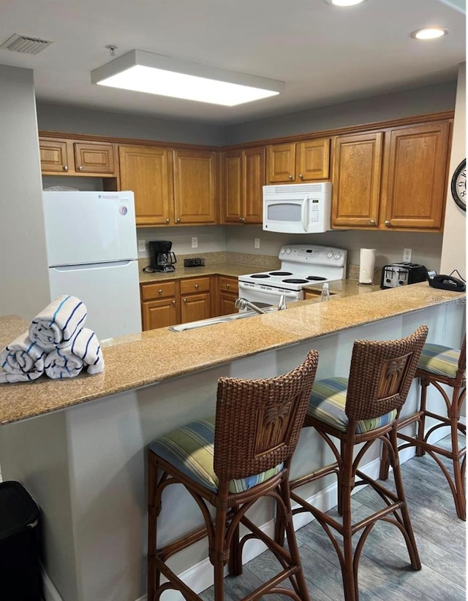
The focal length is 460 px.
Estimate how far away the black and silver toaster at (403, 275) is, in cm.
357.0
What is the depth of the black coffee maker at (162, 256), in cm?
485.4
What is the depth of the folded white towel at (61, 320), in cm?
134.0
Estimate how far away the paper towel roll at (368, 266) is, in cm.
395.3
